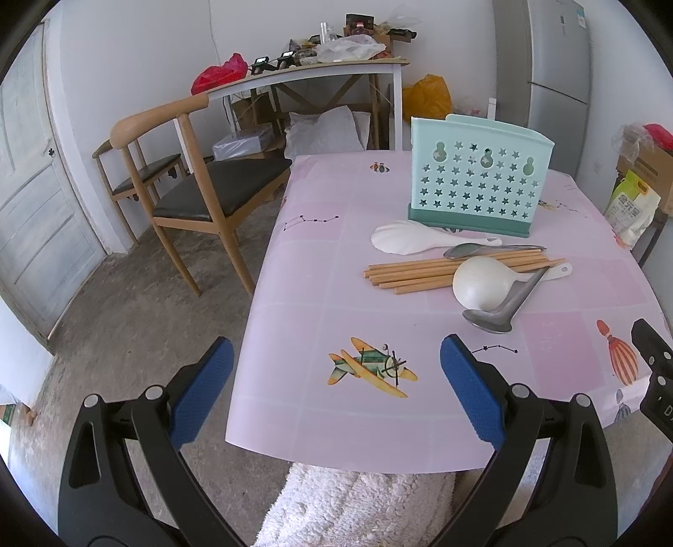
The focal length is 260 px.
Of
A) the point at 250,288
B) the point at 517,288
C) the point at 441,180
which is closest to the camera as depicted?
the point at 517,288

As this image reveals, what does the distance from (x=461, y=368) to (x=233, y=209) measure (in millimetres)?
608

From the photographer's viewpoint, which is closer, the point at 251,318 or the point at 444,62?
the point at 251,318

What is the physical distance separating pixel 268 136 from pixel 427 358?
1453mm

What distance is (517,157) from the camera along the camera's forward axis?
228 mm

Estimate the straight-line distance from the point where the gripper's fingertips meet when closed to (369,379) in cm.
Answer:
8.0

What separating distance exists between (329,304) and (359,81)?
1884 millimetres

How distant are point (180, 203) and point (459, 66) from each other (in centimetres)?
215.3

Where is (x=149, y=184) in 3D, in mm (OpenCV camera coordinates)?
(-991, -439, 1039)

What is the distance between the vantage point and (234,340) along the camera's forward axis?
30.23 inches

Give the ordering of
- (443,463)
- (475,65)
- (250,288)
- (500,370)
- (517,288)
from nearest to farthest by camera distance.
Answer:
(443,463), (500,370), (517,288), (250,288), (475,65)

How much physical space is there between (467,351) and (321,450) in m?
0.13

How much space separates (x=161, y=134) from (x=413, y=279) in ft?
6.49

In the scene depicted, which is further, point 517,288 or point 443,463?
point 517,288

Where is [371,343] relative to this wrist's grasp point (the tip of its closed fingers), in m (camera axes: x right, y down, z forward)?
(0.028, 0.028, 0.080)

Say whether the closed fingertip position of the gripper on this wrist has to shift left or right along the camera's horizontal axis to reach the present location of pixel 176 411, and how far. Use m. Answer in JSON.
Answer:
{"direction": "left", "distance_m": 0.048}

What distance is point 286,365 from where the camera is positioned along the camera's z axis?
202 mm

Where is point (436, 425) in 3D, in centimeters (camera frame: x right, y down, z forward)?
(7.1, 11.3, 15.2)

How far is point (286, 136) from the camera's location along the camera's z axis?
1.26m

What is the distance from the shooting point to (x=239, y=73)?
0.90m

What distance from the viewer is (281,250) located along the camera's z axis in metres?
0.32

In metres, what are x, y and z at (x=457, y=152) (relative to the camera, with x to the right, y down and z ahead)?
(0.135, -0.131, 0.250)

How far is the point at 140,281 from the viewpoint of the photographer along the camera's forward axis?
1.02 meters

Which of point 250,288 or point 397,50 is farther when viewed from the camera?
point 397,50

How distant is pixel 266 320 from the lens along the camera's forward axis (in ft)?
0.78

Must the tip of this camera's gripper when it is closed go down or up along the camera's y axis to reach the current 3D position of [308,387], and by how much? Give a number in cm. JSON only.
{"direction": "down", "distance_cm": 5.8}

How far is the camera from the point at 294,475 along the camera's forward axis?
0.563 feet
